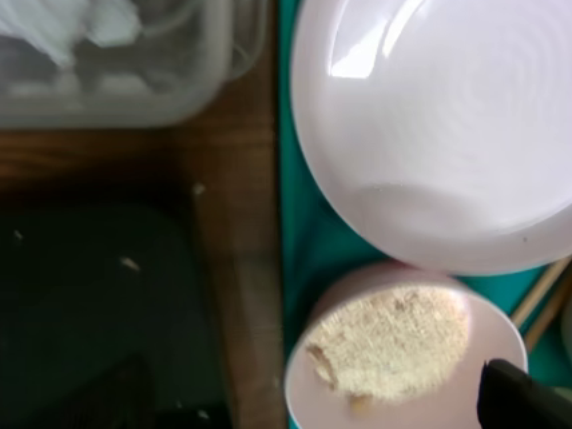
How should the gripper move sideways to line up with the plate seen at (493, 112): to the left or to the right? Right.
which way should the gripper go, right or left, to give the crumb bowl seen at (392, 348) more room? Left.
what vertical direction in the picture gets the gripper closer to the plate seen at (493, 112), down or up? Up.
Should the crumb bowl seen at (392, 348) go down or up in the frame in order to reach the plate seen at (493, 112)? Up.
